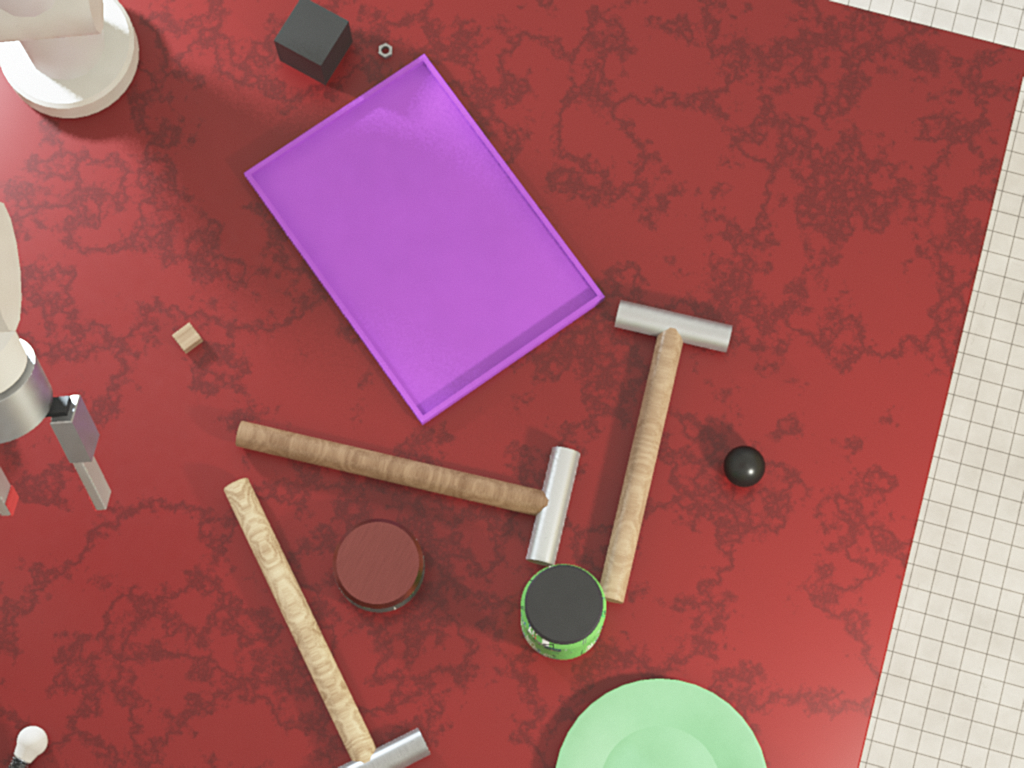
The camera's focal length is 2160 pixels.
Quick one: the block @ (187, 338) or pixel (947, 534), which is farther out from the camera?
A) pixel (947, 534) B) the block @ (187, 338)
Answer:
A) pixel (947, 534)
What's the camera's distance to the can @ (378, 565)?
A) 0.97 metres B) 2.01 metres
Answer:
B) 2.01 metres
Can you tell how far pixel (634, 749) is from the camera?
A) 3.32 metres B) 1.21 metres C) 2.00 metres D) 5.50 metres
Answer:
C) 2.00 metres
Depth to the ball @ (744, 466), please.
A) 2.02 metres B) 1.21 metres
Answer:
A) 2.02 metres
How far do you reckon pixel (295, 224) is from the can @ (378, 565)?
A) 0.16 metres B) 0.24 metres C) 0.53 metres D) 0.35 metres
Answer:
D) 0.35 metres
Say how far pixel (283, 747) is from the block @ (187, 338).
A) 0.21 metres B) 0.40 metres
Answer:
B) 0.40 metres
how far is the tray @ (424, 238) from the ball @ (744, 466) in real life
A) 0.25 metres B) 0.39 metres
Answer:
B) 0.39 metres
